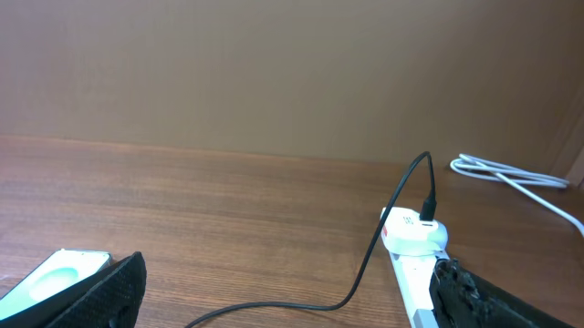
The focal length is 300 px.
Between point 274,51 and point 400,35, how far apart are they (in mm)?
232

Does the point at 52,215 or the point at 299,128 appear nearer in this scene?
the point at 52,215

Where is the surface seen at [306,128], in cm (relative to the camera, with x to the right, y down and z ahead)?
(3.6, -7.3, 62.1)

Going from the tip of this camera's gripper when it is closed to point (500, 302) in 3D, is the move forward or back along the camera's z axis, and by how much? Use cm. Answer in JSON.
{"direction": "back", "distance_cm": 2.9}

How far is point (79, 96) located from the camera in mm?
619

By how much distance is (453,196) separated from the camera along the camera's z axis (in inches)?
20.73

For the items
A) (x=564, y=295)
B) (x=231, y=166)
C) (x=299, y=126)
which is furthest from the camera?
(x=299, y=126)

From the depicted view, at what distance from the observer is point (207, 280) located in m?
0.32

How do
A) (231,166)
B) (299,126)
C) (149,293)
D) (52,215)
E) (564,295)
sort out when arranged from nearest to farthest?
(149,293) < (564,295) < (52,215) < (231,166) < (299,126)

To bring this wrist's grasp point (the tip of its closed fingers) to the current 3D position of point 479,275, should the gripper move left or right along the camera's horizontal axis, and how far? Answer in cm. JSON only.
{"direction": "right", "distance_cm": 22.9}

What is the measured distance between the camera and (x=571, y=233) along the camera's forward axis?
0.44 m

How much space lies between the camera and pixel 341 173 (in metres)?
0.58

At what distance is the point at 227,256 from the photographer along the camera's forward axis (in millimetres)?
359

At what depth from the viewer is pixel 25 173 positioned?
512mm

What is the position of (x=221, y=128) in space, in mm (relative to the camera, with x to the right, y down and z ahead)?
(-145, -75, 632)

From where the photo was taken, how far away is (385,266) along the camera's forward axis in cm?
35.8

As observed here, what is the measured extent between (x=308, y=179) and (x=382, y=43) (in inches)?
11.30

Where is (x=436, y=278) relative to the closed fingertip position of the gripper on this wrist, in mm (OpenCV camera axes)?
(46, 1, -3)

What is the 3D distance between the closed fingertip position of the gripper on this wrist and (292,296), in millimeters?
241

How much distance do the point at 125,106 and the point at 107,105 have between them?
40 millimetres

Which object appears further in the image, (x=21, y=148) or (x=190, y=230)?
(x=21, y=148)

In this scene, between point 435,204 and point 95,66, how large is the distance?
659 millimetres

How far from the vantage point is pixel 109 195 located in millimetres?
467

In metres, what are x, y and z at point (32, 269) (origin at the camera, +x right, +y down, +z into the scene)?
(-0.284, 0.118, 0.324)

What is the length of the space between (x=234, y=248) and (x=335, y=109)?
13.95 inches

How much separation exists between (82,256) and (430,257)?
15.55 inches
